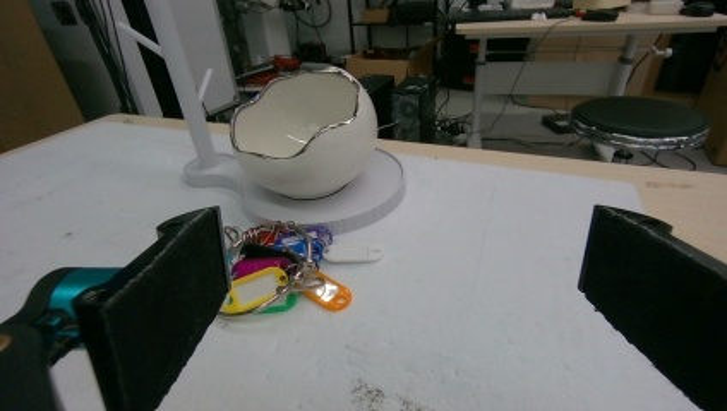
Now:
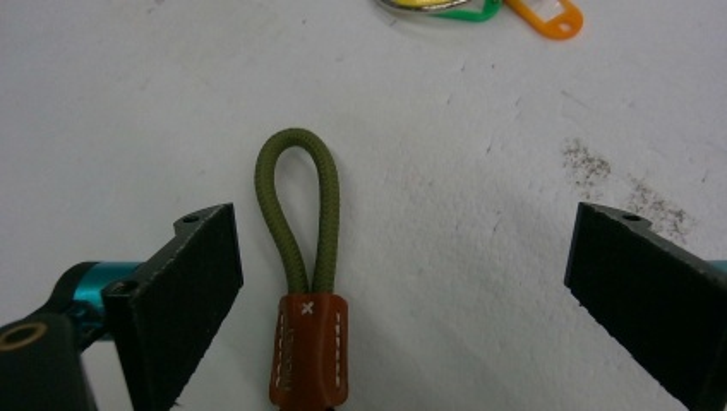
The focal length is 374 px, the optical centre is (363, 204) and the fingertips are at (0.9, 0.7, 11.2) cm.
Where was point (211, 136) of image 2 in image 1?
out of view
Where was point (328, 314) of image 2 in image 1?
out of view
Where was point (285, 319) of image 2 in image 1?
out of view
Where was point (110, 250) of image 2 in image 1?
out of view
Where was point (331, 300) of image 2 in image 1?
out of view
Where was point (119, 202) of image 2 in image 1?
out of view
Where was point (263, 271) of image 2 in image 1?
out of view
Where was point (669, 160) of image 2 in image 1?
[418, 375]
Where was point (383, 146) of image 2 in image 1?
out of view
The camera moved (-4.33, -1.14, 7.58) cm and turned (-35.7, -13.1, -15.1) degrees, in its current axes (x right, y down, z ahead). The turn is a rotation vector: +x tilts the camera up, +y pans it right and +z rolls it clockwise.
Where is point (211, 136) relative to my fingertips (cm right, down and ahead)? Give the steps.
Same point in image 1: out of view, so can't triangulate
Depth by eye ≈ 16.1 cm
Right of the camera = (x − centre x) × depth / focal length = (211 − 363) × 16.1 / 374 = -6.5 cm
Down from the camera = (y − centre y) × depth / focal length = (136 − 204) × 16.1 / 374 = -2.9 cm
From the fingertips = (right, down, depth) − fingertips = (-6.5, -2.9, 16.1) − (0.9, 0.7, 11.2) = (-7.4, -3.6, 4.9) cm
Between the fingers? no
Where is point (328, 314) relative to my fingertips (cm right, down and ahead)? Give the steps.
Same point in image 1: out of view, so can't triangulate
Depth by eye ≈ 12.0 cm
Right of the camera = (x − centre x) × depth / focal length = (328 − 363) × 12.0 / 374 = -1.1 cm
Down from the camera = (y − centre y) × depth / focal length = (314 − 204) × 12.0 / 374 = 3.5 cm
From the fingertips = (right, down, depth) − fingertips = (-1.1, 3.5, 12.0) − (0.9, 0.7, 11.2) = (-2.0, 2.8, 0.8) cm
Between the fingers? no
